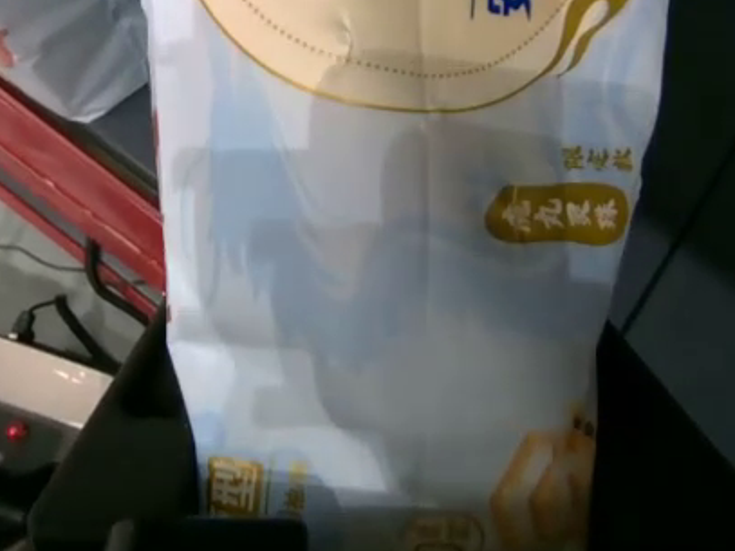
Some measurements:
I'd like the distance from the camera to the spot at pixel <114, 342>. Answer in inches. Close to 43.9 in.
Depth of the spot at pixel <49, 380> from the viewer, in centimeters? Its depth is about 86.5 cm.
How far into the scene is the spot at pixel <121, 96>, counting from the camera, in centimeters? Its depth is about 25.9 cm.
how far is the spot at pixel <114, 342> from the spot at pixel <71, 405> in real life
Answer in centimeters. About 26.5 cm, straight-line.
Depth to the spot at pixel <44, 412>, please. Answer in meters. The camera is 0.860 m from the spot at pixel <44, 412>.
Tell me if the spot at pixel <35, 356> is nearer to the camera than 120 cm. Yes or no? yes
